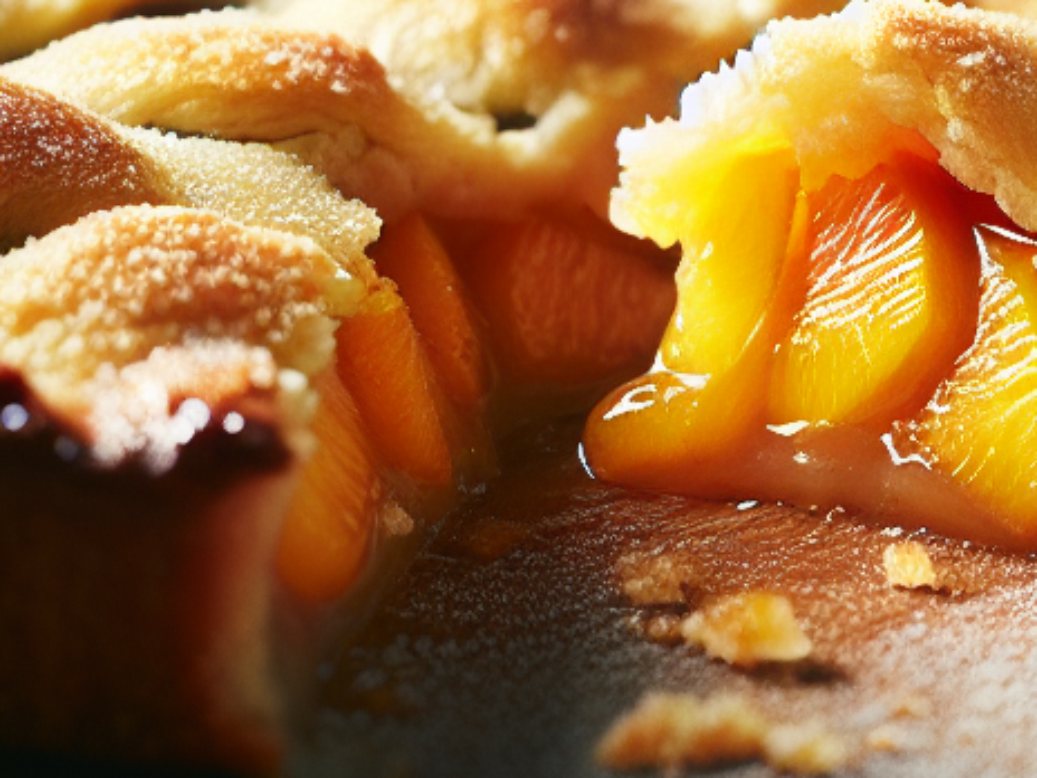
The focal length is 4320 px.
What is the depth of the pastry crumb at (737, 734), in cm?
45.8
